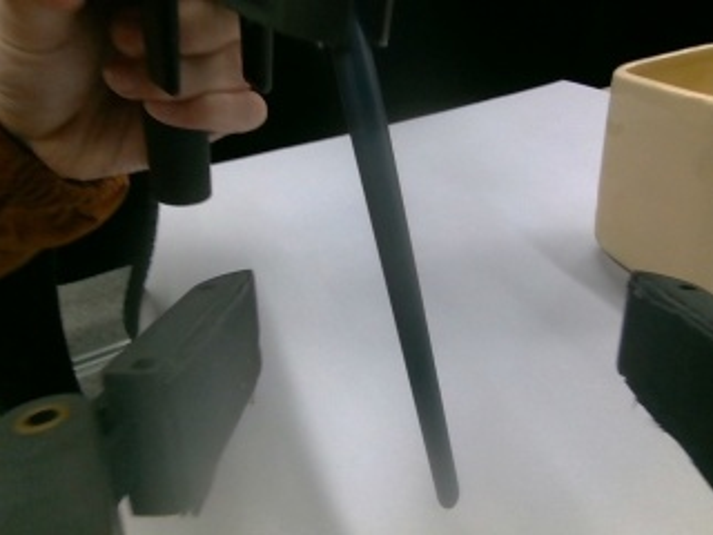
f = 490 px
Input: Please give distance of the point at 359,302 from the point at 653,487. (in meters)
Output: 0.177
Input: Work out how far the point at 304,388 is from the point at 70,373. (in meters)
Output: 0.323
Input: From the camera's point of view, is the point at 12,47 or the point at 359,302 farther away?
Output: point at 359,302
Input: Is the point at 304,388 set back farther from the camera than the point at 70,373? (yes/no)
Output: no
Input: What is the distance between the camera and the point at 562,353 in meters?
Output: 0.234
